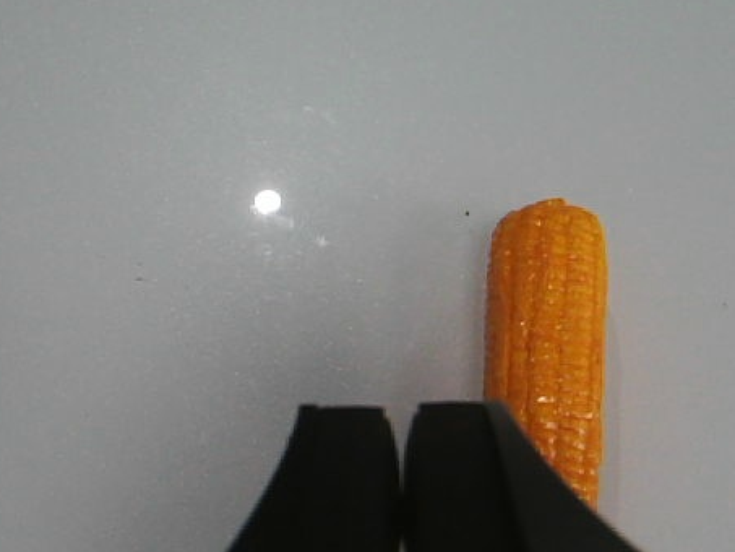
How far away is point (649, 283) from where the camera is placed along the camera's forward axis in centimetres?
32.4

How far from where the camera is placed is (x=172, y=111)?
14.63 inches

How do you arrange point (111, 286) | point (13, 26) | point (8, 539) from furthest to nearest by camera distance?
point (13, 26)
point (111, 286)
point (8, 539)

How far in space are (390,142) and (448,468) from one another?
0.274 metres

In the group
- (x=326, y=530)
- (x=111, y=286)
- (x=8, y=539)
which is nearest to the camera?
(x=326, y=530)

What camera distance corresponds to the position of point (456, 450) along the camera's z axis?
10.2cm

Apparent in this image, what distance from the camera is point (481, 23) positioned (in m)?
0.388

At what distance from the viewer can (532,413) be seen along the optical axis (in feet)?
0.858

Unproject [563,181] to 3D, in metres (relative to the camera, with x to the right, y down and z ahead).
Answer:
(0.086, -0.042, 0.347)

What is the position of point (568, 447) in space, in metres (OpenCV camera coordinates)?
(0.064, 0.054, 0.255)

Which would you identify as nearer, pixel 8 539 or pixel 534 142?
pixel 8 539

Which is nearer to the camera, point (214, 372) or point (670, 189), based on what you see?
point (214, 372)

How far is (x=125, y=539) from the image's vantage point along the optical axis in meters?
0.290

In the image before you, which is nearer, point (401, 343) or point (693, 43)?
point (401, 343)

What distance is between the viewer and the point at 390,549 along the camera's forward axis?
86 mm

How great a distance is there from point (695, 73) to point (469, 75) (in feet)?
0.345

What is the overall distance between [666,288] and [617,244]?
0.086 ft

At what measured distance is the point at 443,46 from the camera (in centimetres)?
38.3

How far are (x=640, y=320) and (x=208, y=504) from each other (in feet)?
0.588

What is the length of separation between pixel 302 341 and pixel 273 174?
0.266ft

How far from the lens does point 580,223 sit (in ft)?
0.951

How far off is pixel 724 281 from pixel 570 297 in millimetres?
88

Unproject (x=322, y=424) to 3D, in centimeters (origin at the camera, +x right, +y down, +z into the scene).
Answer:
(-0.6, 2.0, 10.7)
